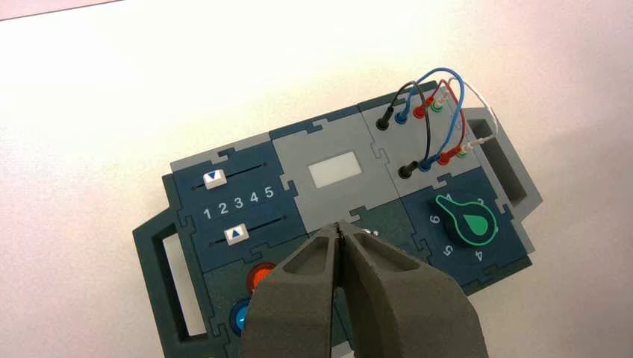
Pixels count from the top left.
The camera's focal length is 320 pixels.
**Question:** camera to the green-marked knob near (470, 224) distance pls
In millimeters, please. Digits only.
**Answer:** 301

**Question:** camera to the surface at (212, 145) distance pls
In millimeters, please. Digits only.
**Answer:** 385

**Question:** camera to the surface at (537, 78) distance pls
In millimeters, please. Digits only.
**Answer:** 486

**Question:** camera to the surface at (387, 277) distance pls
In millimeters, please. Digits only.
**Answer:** 84

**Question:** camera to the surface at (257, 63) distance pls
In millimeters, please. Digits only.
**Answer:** 430

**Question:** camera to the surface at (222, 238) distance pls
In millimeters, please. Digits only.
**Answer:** 294

